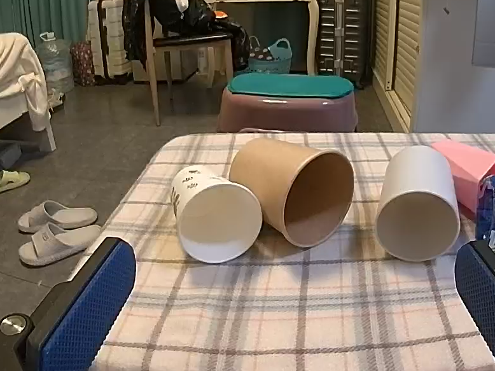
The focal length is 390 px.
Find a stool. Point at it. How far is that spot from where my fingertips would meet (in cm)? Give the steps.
Where the fingertips would meet: at (293, 233), depth ≈ 13.1 cm
Stool: at (253, 101), depth ≈ 89.5 cm
Forward = object depth - fingertip depth = 89.5 - 13.1 = 76.4 cm
Right of the fingertips ≈ -9.3 cm
Down from the fingertips ≈ -10.3 cm
Straight-line distance = sqrt(forward^2 + right^2 + down^2) = sqrt(76.4^2 + (-9.3)^2 + (-10.3)^2) = 77.7 cm
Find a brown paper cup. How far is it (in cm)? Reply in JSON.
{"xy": [289, 167], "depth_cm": 31.3}
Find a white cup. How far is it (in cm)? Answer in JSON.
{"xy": [218, 216], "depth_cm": 30.8}
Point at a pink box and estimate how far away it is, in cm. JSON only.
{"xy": [473, 165], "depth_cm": 35.8}
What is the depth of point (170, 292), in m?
0.280
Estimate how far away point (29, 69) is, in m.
1.431
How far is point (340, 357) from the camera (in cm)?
22.4
